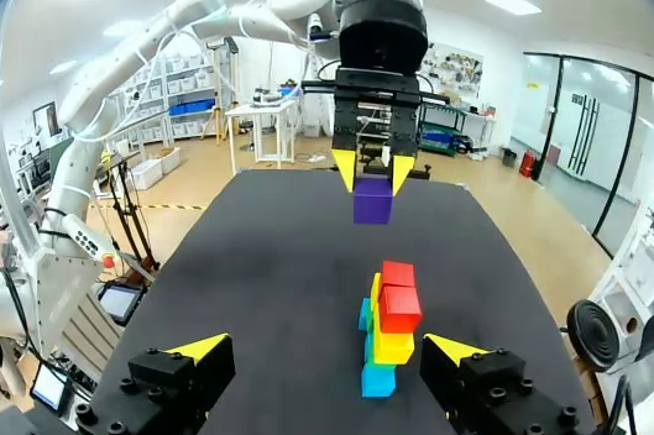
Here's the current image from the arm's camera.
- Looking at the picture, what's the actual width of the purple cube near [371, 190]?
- 29 mm
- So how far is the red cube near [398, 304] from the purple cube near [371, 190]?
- 96 mm
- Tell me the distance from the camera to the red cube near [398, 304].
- 207 mm
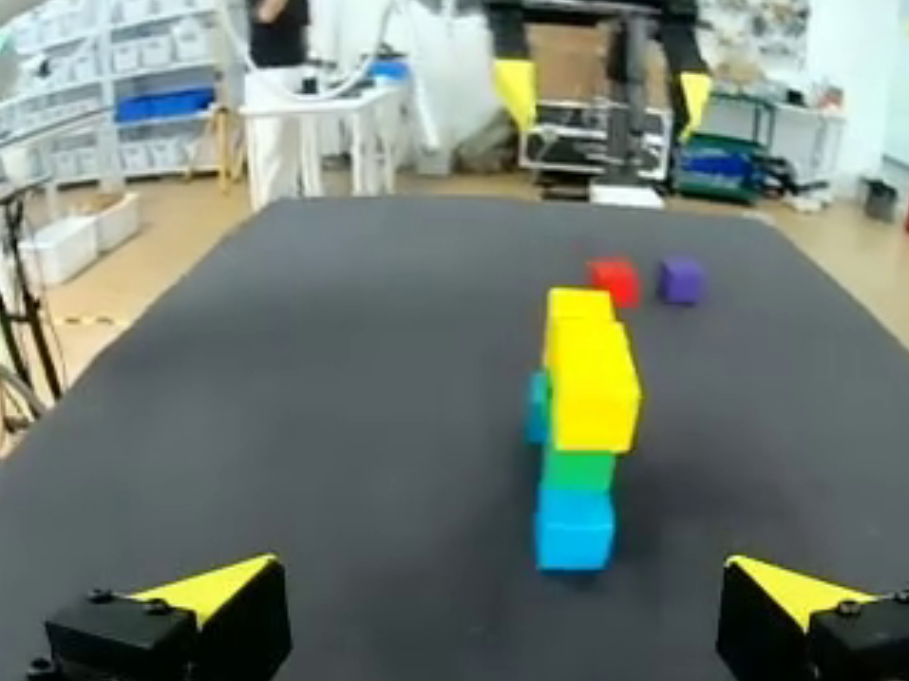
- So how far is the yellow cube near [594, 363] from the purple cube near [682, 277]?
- 294 mm
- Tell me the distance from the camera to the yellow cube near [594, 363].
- 243 mm
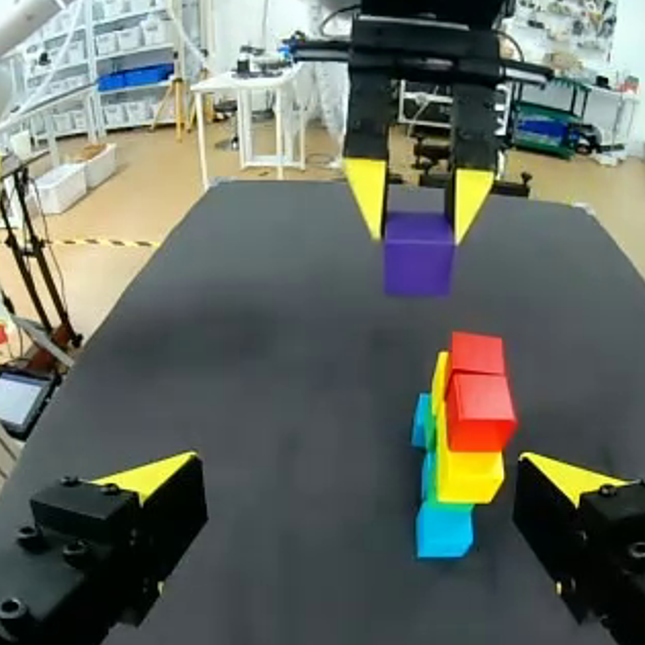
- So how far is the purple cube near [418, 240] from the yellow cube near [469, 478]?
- 123 mm
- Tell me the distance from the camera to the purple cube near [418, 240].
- 185 mm
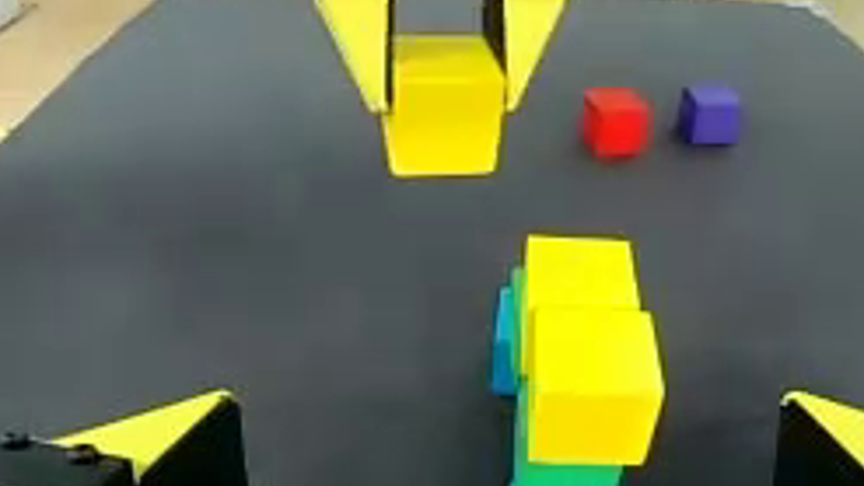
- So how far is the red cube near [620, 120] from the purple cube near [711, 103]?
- 63 mm
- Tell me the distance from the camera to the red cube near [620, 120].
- 435 mm
